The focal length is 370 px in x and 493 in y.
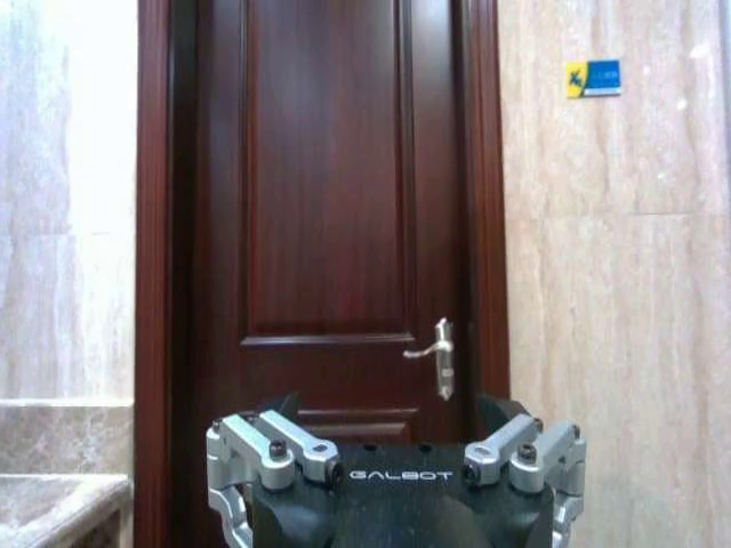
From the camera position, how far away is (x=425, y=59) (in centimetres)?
97.4

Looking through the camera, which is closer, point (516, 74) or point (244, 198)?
point (516, 74)

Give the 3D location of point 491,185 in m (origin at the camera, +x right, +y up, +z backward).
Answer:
(0.270, 0.152, -0.835)

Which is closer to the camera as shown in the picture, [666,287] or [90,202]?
[666,287]

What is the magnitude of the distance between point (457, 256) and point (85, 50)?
100.7 cm

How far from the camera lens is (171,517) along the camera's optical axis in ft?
2.73

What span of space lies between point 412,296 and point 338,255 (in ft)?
0.67

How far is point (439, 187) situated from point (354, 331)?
349 mm

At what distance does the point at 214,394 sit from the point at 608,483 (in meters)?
0.93

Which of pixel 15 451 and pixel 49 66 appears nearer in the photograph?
pixel 15 451

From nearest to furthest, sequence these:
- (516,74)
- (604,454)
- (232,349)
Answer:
(604,454)
(516,74)
(232,349)

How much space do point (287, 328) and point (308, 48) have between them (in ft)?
1.83

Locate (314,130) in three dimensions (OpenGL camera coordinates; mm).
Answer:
(-149, 285, -974)

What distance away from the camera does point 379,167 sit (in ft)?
3.16

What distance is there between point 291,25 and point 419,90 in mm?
368

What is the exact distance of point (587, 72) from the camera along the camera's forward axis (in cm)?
86.0

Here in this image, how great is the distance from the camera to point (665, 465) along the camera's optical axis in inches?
31.23

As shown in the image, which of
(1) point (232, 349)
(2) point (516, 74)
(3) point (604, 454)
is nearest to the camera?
(3) point (604, 454)

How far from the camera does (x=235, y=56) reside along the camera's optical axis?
0.99 meters

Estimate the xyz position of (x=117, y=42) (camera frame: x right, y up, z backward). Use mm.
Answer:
(-634, 434, -920)

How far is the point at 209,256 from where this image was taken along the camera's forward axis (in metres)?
0.96

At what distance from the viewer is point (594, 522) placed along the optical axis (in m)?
0.79

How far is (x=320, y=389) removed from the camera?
93.4 centimetres
